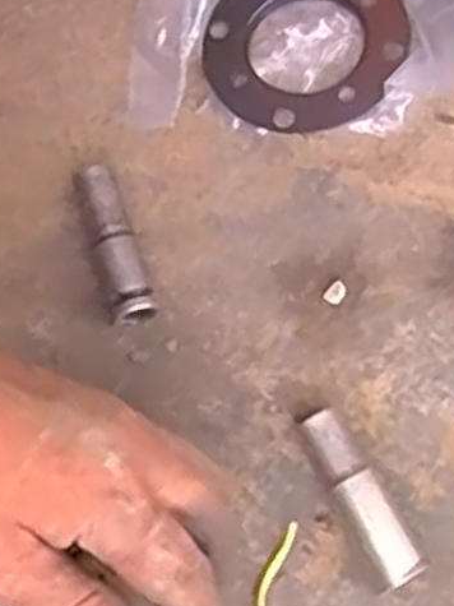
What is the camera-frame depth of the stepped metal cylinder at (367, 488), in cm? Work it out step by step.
Edge pixels: (313, 414), (410, 581)
Actual span parallel to the image plane ~ 8.2 cm
Span in pixels = sqrt((410 - 313)**2 + (581 - 414)**2) = 193 px
Focal length ~ 1020 px
Distance from the camera = focal length * actual span / span in pixels = 1020 * 8.2 / 193 = 43.3 cm
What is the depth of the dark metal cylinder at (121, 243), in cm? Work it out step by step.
Edge pixels: (87, 165), (139, 321)
Actual span parallel to the image plane ~ 7.6 cm
Span in pixels = sqrt((139 - 87)**2 + (321 - 165)**2) = 164 px
Distance from the camera = focal length * actual span / span in pixels = 1020 * 7.6 / 164 = 47.3 cm
